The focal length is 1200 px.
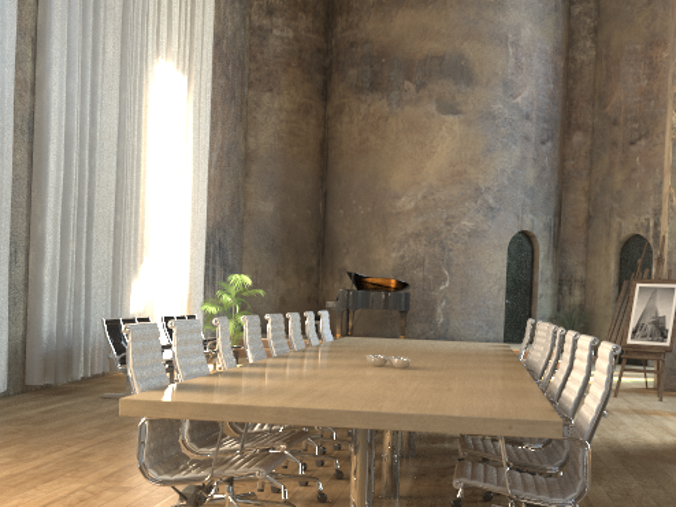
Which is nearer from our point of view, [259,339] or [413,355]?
[259,339]

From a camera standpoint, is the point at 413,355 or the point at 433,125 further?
the point at 433,125

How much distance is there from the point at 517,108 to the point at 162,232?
30.8 ft

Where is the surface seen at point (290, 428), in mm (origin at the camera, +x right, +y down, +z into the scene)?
(-253, 937, 6404)

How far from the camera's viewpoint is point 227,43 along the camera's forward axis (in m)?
22.6

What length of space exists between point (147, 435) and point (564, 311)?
2055 centimetres

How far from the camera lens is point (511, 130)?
24139 millimetres

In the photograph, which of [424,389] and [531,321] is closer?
[424,389]

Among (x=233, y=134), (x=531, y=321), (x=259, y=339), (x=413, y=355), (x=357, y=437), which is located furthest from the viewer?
(x=233, y=134)

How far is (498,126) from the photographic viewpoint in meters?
24.0

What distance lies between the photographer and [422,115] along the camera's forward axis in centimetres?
2400

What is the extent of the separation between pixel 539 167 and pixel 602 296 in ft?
9.59

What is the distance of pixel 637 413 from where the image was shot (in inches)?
521

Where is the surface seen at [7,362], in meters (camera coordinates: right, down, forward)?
(-3.42, 1.12, 12.32)

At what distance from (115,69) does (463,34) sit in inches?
408

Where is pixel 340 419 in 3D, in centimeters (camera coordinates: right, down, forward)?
(1, 60, 428)

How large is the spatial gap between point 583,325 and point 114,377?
39.0 feet

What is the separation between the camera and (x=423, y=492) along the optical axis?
719cm

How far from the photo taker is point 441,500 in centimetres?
692

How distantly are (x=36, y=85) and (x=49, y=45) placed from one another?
0.45m

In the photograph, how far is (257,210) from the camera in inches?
970

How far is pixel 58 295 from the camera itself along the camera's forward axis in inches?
528

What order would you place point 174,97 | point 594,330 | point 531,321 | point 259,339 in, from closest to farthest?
point 259,339 < point 531,321 < point 174,97 < point 594,330
